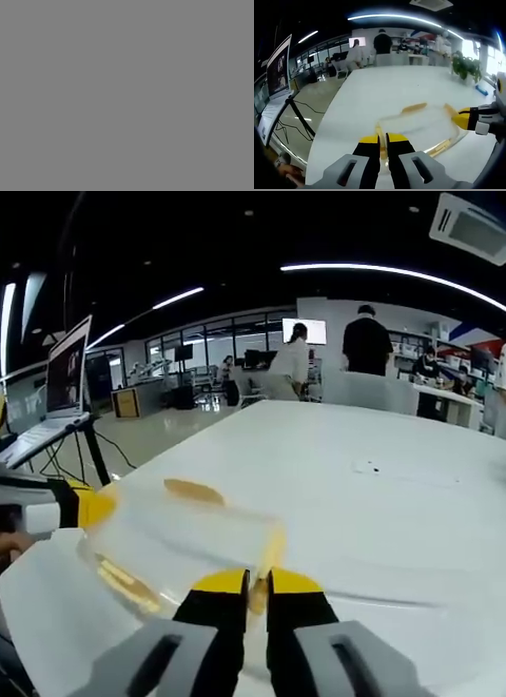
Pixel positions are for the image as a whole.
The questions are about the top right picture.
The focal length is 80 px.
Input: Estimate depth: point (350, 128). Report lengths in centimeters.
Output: 24.8 centimetres.
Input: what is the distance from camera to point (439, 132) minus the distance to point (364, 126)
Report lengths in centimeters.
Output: -7.2 centimetres.
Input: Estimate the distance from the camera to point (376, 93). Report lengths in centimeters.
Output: 43.1 centimetres.
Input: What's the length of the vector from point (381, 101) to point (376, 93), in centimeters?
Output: 8.0 centimetres.
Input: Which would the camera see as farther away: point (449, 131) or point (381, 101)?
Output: Point (381, 101).
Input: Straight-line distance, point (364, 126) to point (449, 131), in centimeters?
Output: 27.4 centimetres.
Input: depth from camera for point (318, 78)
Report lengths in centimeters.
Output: 360.8 centimetres.
